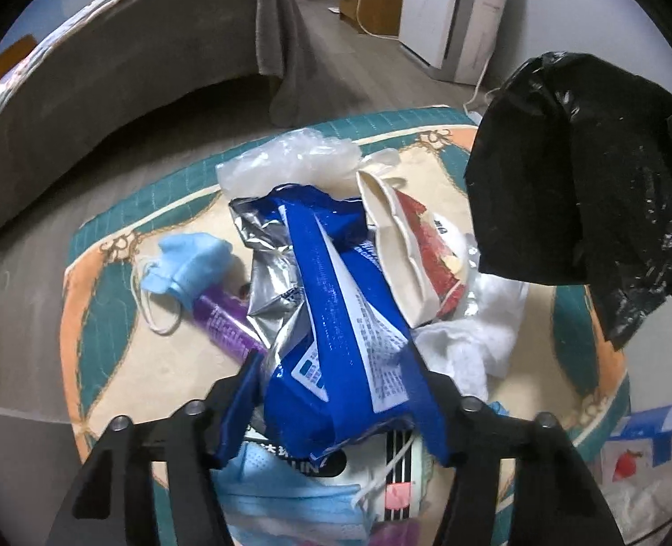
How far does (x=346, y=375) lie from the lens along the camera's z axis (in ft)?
0.322

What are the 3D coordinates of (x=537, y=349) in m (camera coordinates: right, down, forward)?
(0.154, 0.057, 0.164)

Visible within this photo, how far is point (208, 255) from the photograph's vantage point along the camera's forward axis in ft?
0.531

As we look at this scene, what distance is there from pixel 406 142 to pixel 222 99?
2.517 feet

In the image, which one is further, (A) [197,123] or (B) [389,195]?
(A) [197,123]

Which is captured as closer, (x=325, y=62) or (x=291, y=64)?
(x=291, y=64)

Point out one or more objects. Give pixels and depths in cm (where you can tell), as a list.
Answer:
- flat blue face mask (288, 499)
- patterned desk (109, 337): 16.7 cm
- blue snack wrapper (334, 328): 10.5 cm

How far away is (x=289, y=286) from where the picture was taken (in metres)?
0.125

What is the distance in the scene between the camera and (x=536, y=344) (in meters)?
0.166

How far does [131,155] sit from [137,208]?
0.653m

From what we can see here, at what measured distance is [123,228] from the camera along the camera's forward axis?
20.3 centimetres

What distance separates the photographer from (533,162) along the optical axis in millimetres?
78

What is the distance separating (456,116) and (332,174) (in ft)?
0.648

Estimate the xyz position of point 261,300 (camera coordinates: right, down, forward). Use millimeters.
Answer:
(-35, 13, 128)

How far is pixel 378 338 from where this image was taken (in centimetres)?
11.1

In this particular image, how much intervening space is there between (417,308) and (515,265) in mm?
51

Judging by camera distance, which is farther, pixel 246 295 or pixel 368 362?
pixel 246 295

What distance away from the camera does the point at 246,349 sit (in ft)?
0.476
